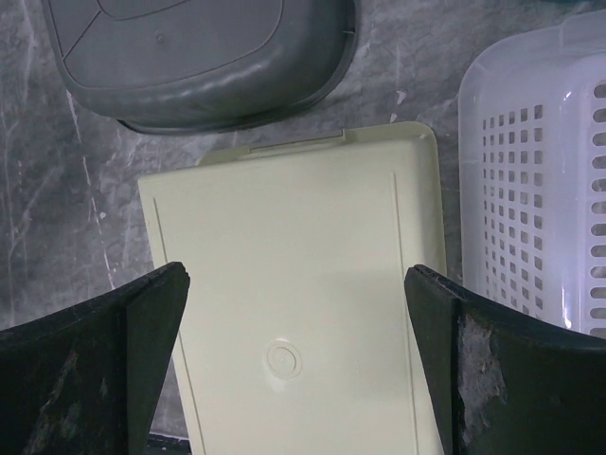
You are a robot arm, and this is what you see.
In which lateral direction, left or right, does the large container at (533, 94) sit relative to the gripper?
right

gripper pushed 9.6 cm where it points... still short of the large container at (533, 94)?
No.

